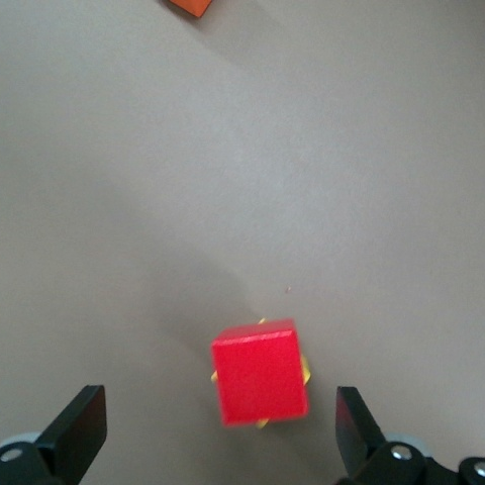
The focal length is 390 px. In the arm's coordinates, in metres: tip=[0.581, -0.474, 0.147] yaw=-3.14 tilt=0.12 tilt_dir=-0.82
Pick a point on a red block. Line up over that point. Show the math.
Red block: at (260, 372)
Spot straight below the gripper: (237, 356)
Gap right in the picture ≈ 0.013 m
Gap up in the picture ≈ -0.009 m
Picture right, in the arm's axes = (cos(yaw), sin(yaw)) = (cos(-3.14), sin(-3.14)) = (-1.000, -0.002)
Picture up, in the arm's axes = (-sin(yaw), cos(yaw)) = (0.002, -1.000)
Move = gap right × picture right + gap up × picture up = 0.013 × (-1.000, -0.002) + (-0.009) × (0.002, -1.000) = (-0.013, 0.009) m
Target = tip + move = (0.581, -0.474) + (-0.013, 0.009) = (0.568, -0.465) m
Distance to move = √((-0.013)² + 0.009²) = 0.016 m
Already lined up (within 0.02 m)? 0.016 < 0.02, so yes
